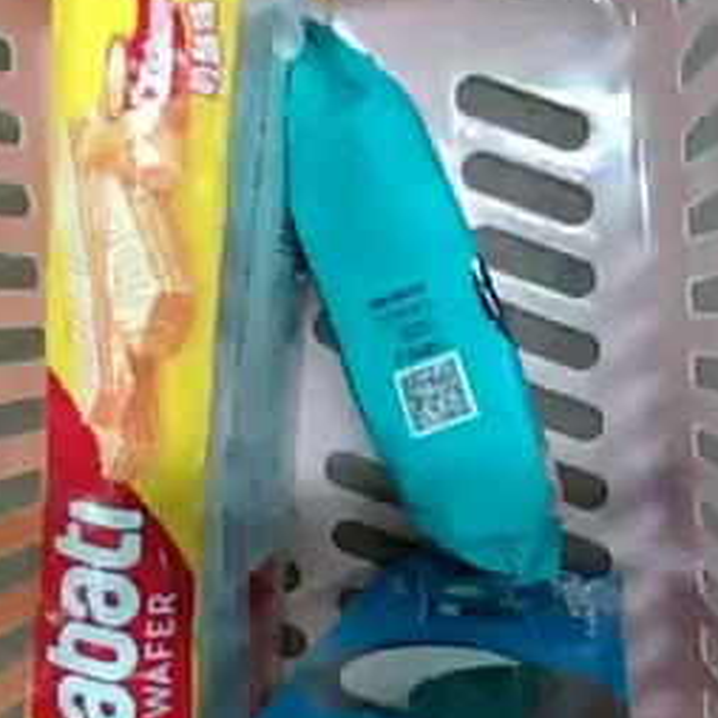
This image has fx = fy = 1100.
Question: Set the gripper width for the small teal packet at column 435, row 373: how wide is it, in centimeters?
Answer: 3.4cm

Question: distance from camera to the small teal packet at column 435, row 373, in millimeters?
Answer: 235mm

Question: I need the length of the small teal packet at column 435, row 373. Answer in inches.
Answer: 4.8in

